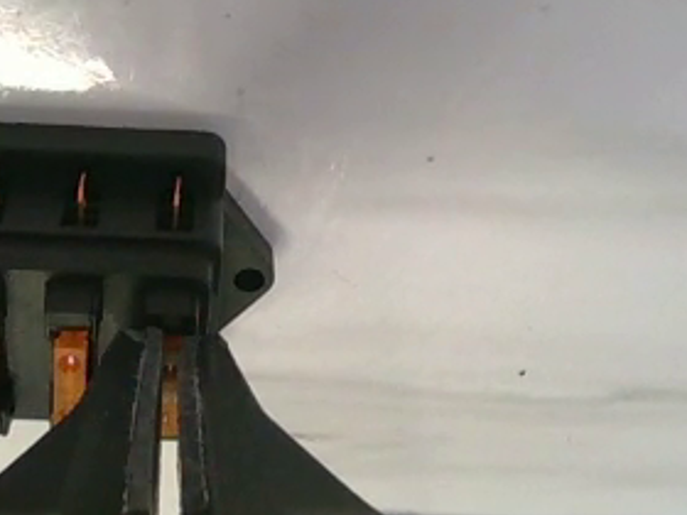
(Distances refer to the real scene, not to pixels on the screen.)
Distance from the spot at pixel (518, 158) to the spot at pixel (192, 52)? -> 5.9 cm.
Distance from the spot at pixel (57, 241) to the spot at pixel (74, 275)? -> 0.6 cm.
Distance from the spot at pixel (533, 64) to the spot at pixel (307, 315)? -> 6.4 cm.
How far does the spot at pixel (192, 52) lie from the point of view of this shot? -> 14.8 cm.
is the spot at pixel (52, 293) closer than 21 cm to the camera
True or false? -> True.
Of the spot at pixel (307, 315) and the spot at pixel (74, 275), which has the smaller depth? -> The spot at pixel (74, 275).
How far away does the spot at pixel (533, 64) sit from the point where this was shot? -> 15.7 cm.
